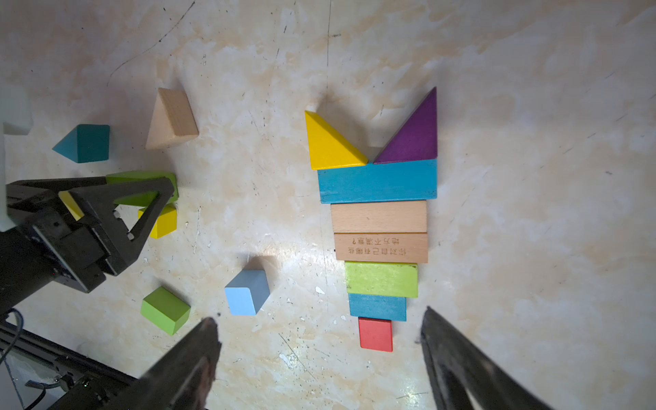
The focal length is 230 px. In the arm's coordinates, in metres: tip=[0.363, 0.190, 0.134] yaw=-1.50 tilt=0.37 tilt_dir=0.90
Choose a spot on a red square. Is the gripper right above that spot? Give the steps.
Red square: pixel (376, 333)
Spot straight below the gripper: (357, 234)
Offset right in the image ≈ 0.020 m
Offset up in the image ≈ -0.090 m
Image right, in the arm's axes = (cos(yaw), sin(yaw)) = (cos(-1.50), sin(-1.50)) = (0.071, -0.997)
Image up, in the arm's axes = (-sin(yaw), cos(yaw)) = (0.997, 0.071)
Move = offset right × image right + offset up × image up = 0.020 × (0.071, -0.997) + (-0.090) × (0.997, 0.071) = (-0.088, -0.026) m
New position = tip + move = (0.363, 0.190) + (-0.088, -0.026) = (0.275, 0.164) m
Distance to move = √((-0.088)² + (-0.026)²) = 0.092 m
Lined up (within 0.02 m)? 0.092 ≥ 0.02, so no
